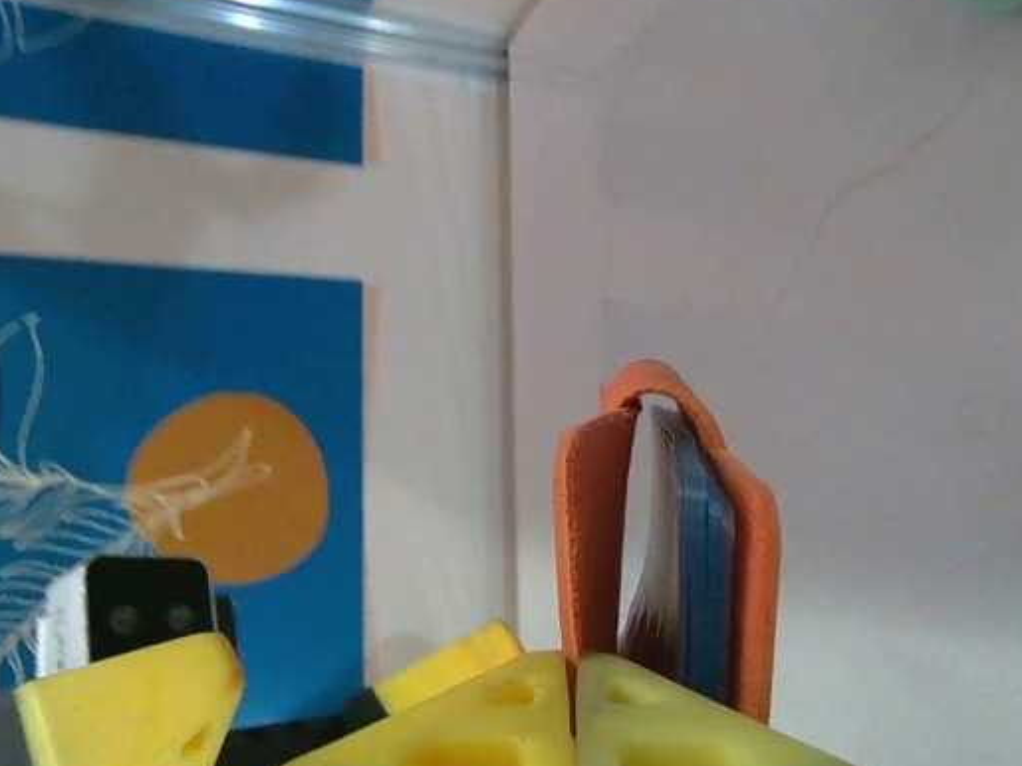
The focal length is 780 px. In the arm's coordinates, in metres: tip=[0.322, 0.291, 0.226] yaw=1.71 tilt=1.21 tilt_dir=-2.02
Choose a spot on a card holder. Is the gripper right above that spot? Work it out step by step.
Card holder: at (594, 453)
Going straight down, the gripper lands at: (668, 682)
Offset right in the picture ≈ 0.000 m
Offset up in the picture ≈ 0.029 m
Picture right, in the arm's axes = (cos(yaw), sin(yaw)) = (cos(1.71), sin(1.71)) = (-0.139, 0.990)
Picture up, in the arm's axes = (-sin(yaw), cos(yaw)) = (-0.990, -0.139)
Move = offset right × picture right + offset up × picture up = 0.000 × (-0.139, 0.990) + 0.029 × (-0.990, -0.139) = (-0.029, -0.004) m
New position = tip + move = (0.322, 0.291) + (-0.029, -0.004) = (0.293, 0.287) m
Length of the move = √((-0.029)² + (-0.004)²) = 0.029 m
Lined up (within 0.02 m)? 0.029 ≥ 0.02, so no
